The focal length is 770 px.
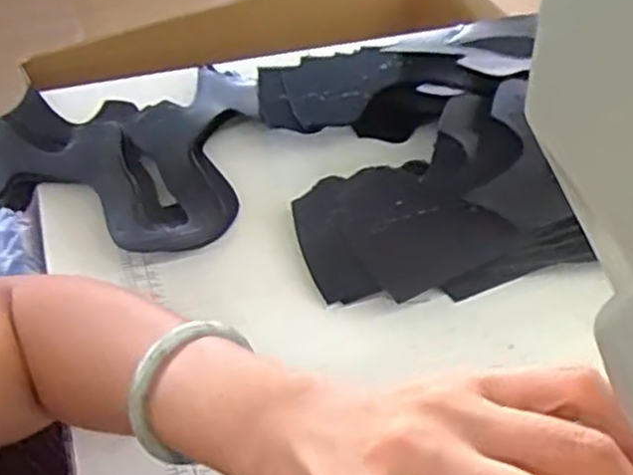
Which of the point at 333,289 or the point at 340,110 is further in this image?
the point at 340,110

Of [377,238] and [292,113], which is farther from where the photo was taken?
[292,113]

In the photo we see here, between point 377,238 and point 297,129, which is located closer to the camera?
point 377,238

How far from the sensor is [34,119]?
607mm

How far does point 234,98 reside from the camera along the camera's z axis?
2.021ft

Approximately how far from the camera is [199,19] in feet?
3.565

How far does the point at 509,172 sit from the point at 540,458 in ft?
1.132

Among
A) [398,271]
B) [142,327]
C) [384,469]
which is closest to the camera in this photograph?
[384,469]

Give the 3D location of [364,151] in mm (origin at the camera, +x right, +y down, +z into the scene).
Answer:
(39, -69, 622)

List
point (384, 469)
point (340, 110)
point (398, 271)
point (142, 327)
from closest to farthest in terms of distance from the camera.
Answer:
point (384, 469) → point (142, 327) → point (398, 271) → point (340, 110)

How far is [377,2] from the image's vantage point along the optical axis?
1158 millimetres

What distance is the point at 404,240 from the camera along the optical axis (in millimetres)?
506

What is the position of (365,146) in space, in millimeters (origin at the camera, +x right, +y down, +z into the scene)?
(40, -73, 624)

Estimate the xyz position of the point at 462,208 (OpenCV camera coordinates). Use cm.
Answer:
(9.6, -1.9, 50.9)

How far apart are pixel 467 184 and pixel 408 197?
0.132 feet

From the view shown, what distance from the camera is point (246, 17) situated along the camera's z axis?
43.62 inches

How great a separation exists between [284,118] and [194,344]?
0.308 m

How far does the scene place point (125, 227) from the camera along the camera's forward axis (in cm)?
51.3

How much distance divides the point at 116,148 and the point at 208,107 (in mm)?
77

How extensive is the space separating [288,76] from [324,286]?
21.1cm

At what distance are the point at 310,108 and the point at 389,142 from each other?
7.8 cm

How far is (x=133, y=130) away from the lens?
0.588 meters

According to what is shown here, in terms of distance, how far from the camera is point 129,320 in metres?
0.369
